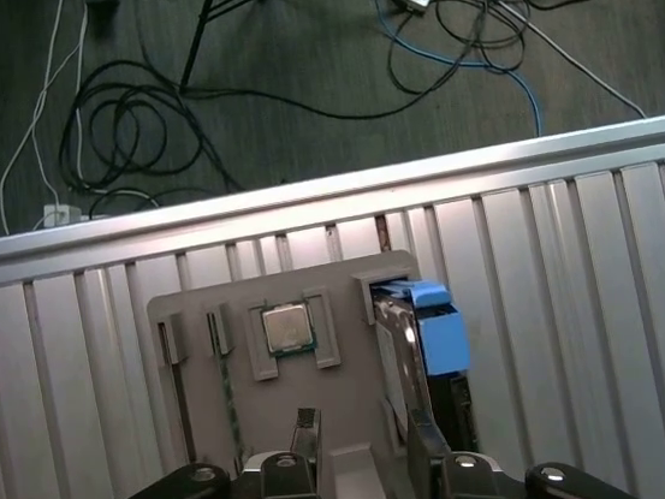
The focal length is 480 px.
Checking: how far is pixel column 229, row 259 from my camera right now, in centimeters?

37.4

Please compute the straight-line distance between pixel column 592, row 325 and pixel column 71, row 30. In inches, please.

53.7

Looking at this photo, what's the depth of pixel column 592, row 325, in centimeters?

37.9

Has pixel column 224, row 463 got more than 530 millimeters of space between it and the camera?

no

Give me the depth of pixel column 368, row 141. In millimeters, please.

1219

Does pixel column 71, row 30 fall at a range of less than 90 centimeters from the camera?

no

